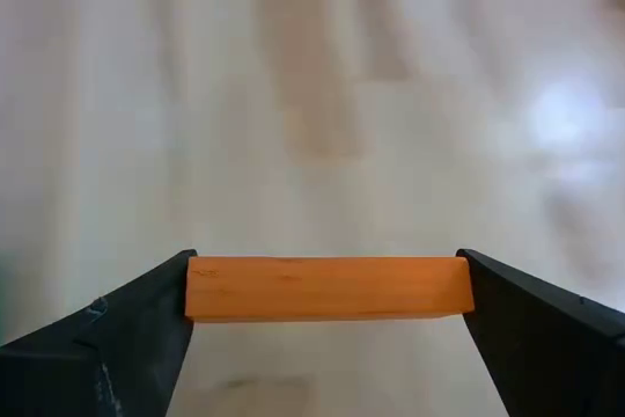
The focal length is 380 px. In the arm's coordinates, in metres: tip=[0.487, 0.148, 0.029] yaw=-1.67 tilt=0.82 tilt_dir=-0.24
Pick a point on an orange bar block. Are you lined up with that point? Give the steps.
Orange bar block: at (328, 287)
Spot straight below the gripper: (336, 270)
Offset right in the picture ≈ -0.007 m
Offset up in the picture ≈ -0.010 m
Picture right, in the arm's axes = (cos(yaw), sin(yaw)) = (cos(-1.67), sin(-1.67)) = (-0.099, -0.995)
Picture up, in the arm's axes = (-sin(yaw), cos(yaw)) = (0.995, -0.099)
Move = offset right × picture right + offset up × picture up = -0.007 × (-0.099, -0.995) + (-0.010) × (0.995, -0.099) = (-0.009, 0.008) m
New position = tip + move = (0.487, 0.148) + (-0.009, 0.008) = (0.478, 0.156) m
Distance to move = √((-0.009)² + 0.008²) = 0.012 m
Lined up (within 0.02 m)? 0.012 < 0.02, so yes
